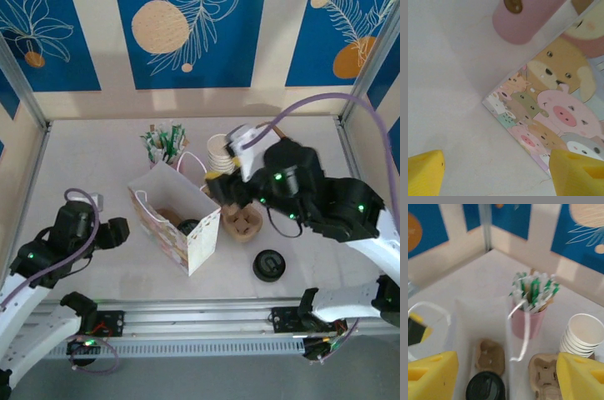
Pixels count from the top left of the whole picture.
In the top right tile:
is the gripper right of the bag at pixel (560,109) No.
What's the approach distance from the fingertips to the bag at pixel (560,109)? Approximately 68 mm.
